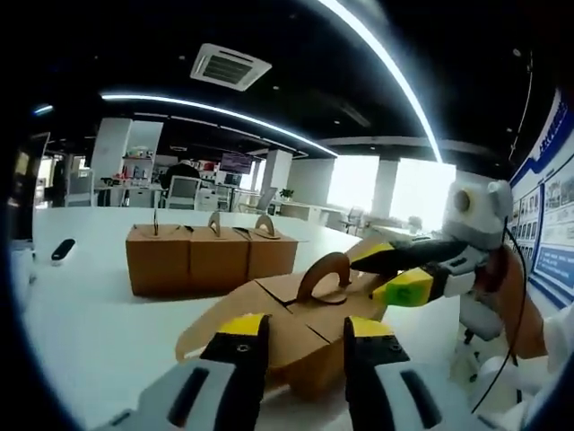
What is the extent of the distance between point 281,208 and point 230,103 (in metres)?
2.785

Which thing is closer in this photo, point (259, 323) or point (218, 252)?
point (259, 323)

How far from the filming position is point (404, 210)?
394.3 cm

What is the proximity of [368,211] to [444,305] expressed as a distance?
176.64 inches

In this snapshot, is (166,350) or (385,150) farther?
(385,150)

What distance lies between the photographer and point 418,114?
6.188ft

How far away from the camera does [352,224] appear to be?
4.547 metres

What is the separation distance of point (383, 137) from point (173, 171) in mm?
4154

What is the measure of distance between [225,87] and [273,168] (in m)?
3.242

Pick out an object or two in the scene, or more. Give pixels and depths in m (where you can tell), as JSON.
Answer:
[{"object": "paper box", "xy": [309, 329], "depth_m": 0.111}, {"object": "white table", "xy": [99, 313]}]

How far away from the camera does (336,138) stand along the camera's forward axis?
442.5cm

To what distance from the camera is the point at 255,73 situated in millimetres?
1689

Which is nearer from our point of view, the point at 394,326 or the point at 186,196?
the point at 394,326

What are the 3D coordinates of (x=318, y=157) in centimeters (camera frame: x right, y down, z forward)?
(53.7, -219.2, 537.7)

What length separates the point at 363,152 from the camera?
4576 mm

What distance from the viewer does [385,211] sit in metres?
4.266

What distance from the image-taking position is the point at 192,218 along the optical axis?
0.724 m

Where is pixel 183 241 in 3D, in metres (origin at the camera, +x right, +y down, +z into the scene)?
(-0.157, 0.015, 0.218)
